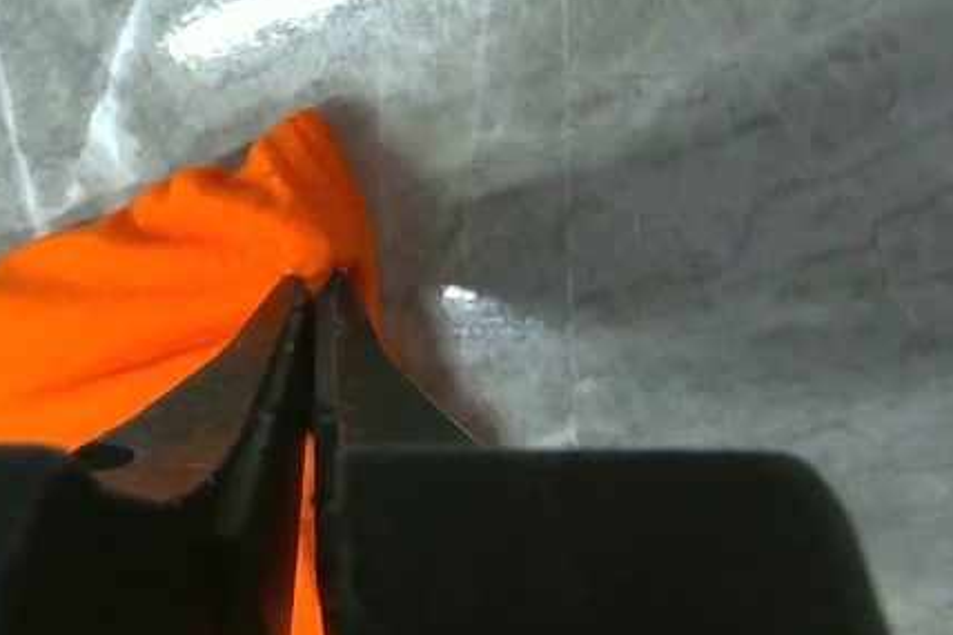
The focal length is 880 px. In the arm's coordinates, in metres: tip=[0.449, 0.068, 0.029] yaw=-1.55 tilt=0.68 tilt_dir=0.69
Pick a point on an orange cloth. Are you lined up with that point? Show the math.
Orange cloth: at (45, 346)
Where the gripper would land if it went straight down: (340, 279)
Gap right in the picture ≈ -0.076 m
Gap up in the picture ≈ -0.033 m
Picture right, in the arm's axes = (cos(yaw), sin(yaw)) = (cos(-1.55), sin(-1.55)) = (0.021, -1.000)
Picture up, in the arm's axes = (-sin(yaw), cos(yaw)) = (1.000, 0.021)
Move = gap right × picture right + gap up × picture up = -0.076 × (0.021, -1.000) + (-0.033) × (1.000, 0.021) = (-0.035, 0.075) m
Goal = tip + move = (0.449, 0.068) + (-0.035, 0.075) = (0.414, 0.143) m
Distance to move = √((-0.035)² + 0.075²) = 0.083 m
Lined up (within 0.02 m)? 0.083 ≥ 0.02, so no
